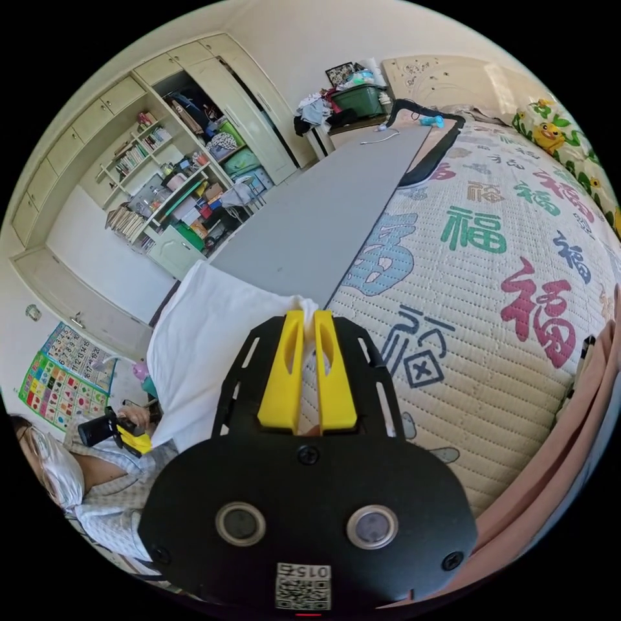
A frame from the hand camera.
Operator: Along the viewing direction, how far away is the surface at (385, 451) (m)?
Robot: 0.043 meters
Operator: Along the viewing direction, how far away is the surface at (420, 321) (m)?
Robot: 0.154 meters
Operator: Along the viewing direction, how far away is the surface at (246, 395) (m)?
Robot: 0.067 meters
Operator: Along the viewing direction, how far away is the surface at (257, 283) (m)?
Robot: 0.294 meters
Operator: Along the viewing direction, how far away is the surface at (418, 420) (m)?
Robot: 0.116 meters
